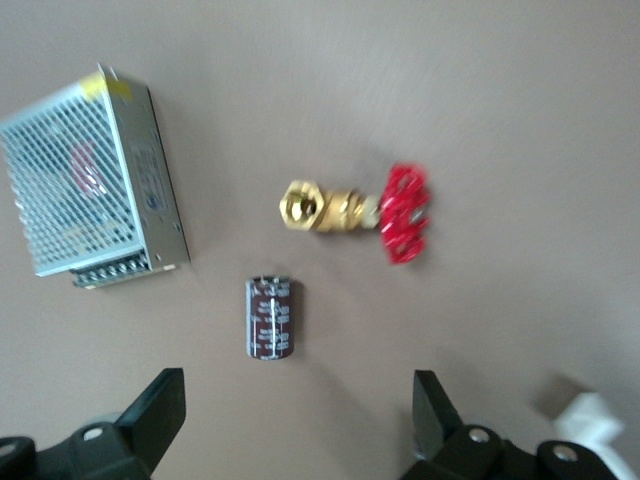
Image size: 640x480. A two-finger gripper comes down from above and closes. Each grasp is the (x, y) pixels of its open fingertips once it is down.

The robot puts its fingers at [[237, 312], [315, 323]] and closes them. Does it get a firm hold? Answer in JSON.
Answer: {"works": true}

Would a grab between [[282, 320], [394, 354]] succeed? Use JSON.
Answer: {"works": false, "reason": "finger_hits_object"}

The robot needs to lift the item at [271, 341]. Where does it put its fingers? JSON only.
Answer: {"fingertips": [[242, 311], [309, 316]]}

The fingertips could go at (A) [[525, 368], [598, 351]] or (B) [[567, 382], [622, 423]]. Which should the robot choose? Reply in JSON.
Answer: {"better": "B", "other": "misses"}

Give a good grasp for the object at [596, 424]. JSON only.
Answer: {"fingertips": [[542, 421], [619, 411]]}

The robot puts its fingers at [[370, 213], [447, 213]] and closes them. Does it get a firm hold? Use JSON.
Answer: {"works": true}

